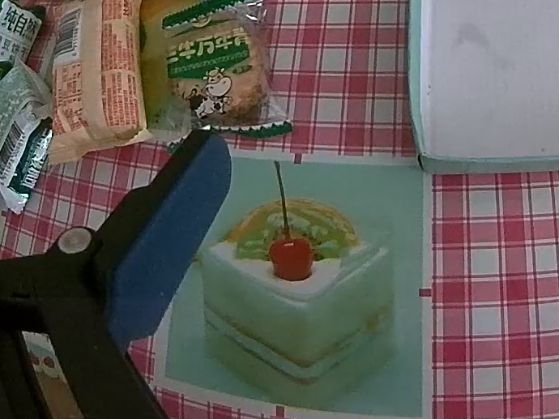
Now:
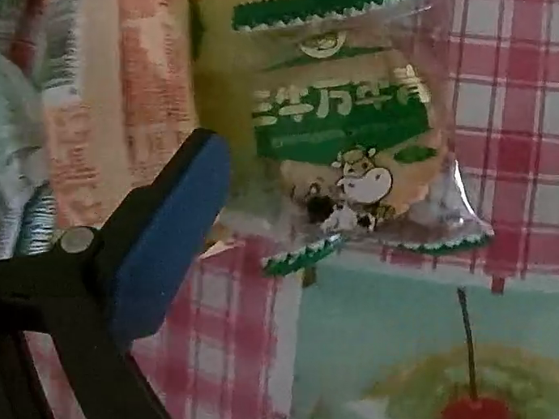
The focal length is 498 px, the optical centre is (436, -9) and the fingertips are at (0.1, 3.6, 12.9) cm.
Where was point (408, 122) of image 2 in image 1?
[240, 54]
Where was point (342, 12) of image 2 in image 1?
[214, 11]
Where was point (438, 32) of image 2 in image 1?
[268, 24]
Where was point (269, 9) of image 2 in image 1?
[179, 15]
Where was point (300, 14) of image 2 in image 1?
[194, 16]
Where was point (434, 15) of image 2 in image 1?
[266, 16]
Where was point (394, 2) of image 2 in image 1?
[240, 4]
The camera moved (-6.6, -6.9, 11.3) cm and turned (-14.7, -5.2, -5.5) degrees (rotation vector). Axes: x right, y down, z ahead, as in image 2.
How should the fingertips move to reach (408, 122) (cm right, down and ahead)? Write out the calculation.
Same point in image 1: (240, 54)
Lens distortion: large, but it has little effect on this depth
Without the rotation = (240, 54) rotated by (14.7, 5.2, 5.5) degrees = (291, -91)
Disparity in y = -91 - 122 = -213 px
Pixels from centre = -91 - (-9) = -82 px
Depth = (focal length · move down - pixels from centre · move ahead) / disparity = (498 · (-6.9) - (-82) · 11.3) / (-213) = (-3436.2 - (-926.6)) / (-213) = -2509.6 / (-213) = 11.8 cm
Right of the camera = (x - centre x) · depth / focal length = (408 - 436) · 11.8 / 498 = -0.7 cm
Down from the camera = (y - centre y) · depth / focal length = (122 - (-9)) · 11.8 / 498 = 3.1 cm
Offset = (right, down, depth) - fingertips = (-0.7, 3.1, 11.8) - (0.1, 3.6, 12.9) = (-0.8, -0.5, -1.1) cm
Would closing now pinch that exact spot? yes
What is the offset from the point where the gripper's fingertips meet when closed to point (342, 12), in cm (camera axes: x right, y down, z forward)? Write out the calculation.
Same point in image 1: (214, 11)
Lens distortion: large, but it has little effect on this depth
Without the rotation = (214, 11) rotated by (14.7, 5.2, 5.5) degrees = (266, -136)
Disparity in y = -136 - 12 = -148 px
Pixels from centre = -136 - (-9) = -127 px
Depth = (focal length · move down - pixels from centre · move ahead) / disparity = (498 · (-6.9) - (-127) · 11.3) / (-148) = (-3436.2 - (-1435.1)) / (-148) = -2001.1 / (-148) = 13.5 cm
Right of the camera = (x - centre x) · depth / focal length = (342 - 436) · 13.5 / 498 = -2.5 cm
Down from the camera = (y - centre y) · depth / focal length = (12 - (-9)) · 13.5 / 498 = 0.6 cm
Offset = (right, down, depth) - fingertips = (-2.5, 0.6, 13.5) - (0.1, 3.6, 12.9) = (-2.6, -3.0, 0.6) cm
Would closing now pinch that exact spot? no
